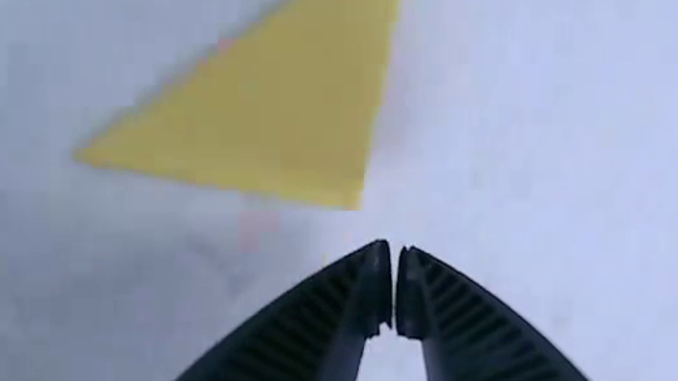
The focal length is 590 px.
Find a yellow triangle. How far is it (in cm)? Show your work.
Position in the image: (278, 89)
Edges: (242, 33), (361, 196)
Span in the image = sqrt((361 - 242)^2 + (196 - 33)^2) = 202 px
Real span ≈ 5.3 cm
Distance from the camera = focal length * real span / span in the image = 590 * 5.3 / 202 = 15.5 cm
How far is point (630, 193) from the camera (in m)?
0.17
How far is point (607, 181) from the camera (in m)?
0.17
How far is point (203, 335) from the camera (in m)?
0.17
